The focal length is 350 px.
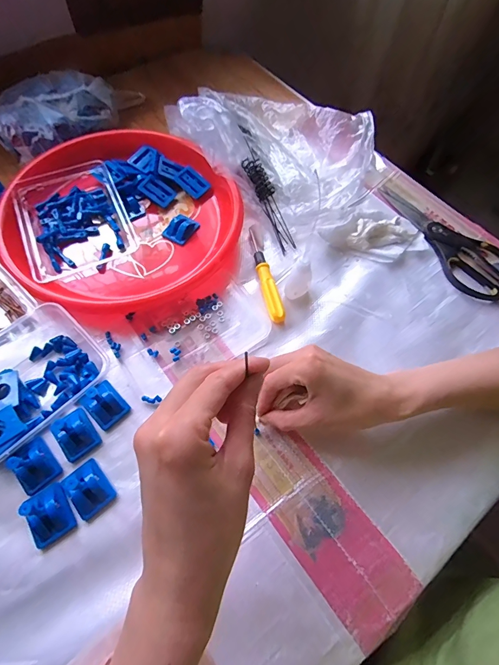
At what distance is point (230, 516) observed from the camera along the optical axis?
0.620ft

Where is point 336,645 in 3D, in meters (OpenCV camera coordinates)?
(0.071, 0.253, 0.285)

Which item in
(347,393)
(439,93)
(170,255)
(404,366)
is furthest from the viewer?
(439,93)

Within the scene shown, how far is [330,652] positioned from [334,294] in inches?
13.65

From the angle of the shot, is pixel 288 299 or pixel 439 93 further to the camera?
pixel 439 93

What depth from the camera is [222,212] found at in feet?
1.57

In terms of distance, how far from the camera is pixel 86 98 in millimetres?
529

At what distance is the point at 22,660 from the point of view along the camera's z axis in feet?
0.90

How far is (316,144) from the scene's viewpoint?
0.48 meters

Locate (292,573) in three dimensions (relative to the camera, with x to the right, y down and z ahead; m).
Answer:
(0.038, 0.209, 0.305)

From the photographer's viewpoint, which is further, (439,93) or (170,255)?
(439,93)

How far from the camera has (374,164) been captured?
548mm

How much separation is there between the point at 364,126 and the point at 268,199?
15.4cm

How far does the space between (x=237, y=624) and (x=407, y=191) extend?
1.880 ft

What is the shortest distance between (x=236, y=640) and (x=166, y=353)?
0.864ft

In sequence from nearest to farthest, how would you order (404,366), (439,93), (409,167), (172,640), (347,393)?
(172,640)
(347,393)
(404,366)
(439,93)
(409,167)

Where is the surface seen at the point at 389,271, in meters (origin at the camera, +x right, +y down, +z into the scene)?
(0.182, -0.080, 0.457)

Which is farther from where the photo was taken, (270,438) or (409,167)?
(409,167)

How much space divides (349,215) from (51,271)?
1.274 ft

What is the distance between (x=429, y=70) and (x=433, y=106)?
5.85 inches

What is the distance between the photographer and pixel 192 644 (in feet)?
0.58

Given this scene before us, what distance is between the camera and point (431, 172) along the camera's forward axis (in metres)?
1.58

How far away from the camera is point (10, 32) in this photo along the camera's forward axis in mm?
557
